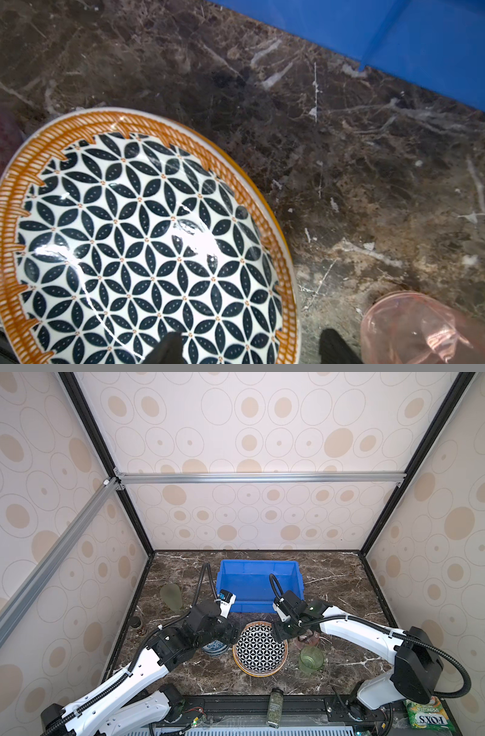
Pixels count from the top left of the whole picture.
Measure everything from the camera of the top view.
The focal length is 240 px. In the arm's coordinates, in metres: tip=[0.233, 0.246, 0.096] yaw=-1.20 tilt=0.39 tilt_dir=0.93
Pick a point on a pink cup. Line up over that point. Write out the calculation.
Pink cup: at (426, 350)
Where the gripper would land: (264, 292)
Error right in the image ≈ 0.108 m
Error up in the image ≈ -0.053 m
Image right, in the arm's axes = (cos(yaw), sin(yaw)) = (cos(-1.20), sin(-1.20)) = (0.362, -0.932)
Image up, in the arm's axes = (-sin(yaw), cos(yaw)) = (0.932, 0.362)
Move = error right × image right + error up × image up = 0.108 × (0.362, -0.932) + (-0.053) × (0.932, 0.362) = (-0.010, -0.120) m
Goal = tip + move = (0.233, 0.246) + (-0.010, -0.120) = (0.223, 0.126) m
Length of the move = √((-0.010)² + (-0.120)²) = 0.120 m
Already lined up (within 0.02 m)? 0.120 ≥ 0.02, so no
